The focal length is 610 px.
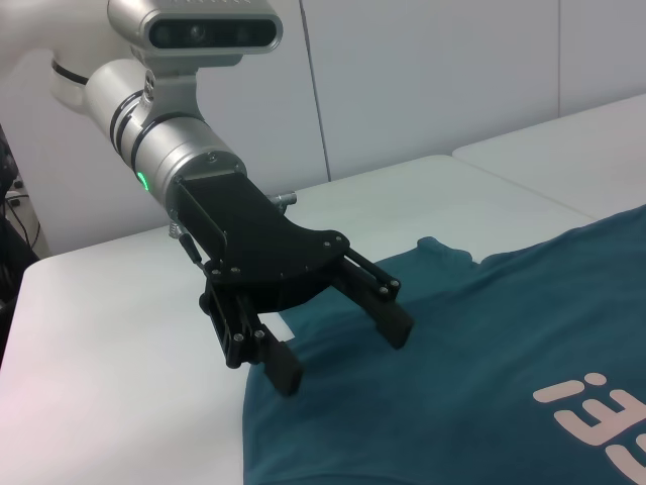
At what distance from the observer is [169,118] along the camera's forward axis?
1.251ft

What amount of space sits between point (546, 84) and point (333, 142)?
345mm

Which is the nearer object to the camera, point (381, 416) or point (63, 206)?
point (381, 416)

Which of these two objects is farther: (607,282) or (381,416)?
(607,282)

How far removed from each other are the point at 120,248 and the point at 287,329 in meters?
0.331

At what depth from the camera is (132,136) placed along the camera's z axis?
382 millimetres

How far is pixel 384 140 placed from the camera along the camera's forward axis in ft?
2.945

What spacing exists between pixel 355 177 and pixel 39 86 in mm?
415

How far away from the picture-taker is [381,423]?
0.411 meters

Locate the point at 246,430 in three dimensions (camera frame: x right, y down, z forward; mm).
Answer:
(-57, 129, 425)

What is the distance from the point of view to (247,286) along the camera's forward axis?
0.307m

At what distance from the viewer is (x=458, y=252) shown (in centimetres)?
60.9

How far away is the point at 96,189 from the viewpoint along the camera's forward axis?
807 millimetres

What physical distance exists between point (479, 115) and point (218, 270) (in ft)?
2.332

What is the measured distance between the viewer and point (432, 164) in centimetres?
86.3

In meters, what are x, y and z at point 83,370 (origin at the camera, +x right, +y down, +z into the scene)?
(-0.211, 0.108, 0.531)

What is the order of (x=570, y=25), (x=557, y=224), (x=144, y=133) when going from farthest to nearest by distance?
(x=570, y=25), (x=557, y=224), (x=144, y=133)

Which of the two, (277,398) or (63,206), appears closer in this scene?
(277,398)

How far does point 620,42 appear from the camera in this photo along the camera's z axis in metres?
0.947

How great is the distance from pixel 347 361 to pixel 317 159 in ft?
1.501

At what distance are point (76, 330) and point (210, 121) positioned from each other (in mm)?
340

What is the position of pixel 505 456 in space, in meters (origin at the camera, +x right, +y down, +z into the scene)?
(0.105, 0.127, 0.369)

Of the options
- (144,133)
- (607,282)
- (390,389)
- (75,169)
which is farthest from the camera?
(75,169)
